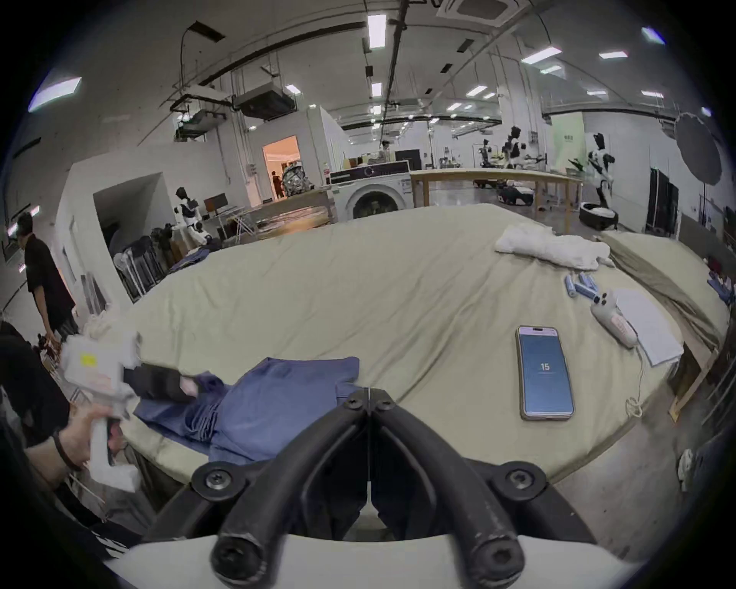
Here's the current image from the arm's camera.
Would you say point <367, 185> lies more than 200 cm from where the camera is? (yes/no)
no
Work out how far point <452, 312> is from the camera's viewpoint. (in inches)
approximately 14.4 in
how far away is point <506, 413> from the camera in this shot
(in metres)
approximately 0.199 m
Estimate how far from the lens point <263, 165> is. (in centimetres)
approximately 549.5 cm
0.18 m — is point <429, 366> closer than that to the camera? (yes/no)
no
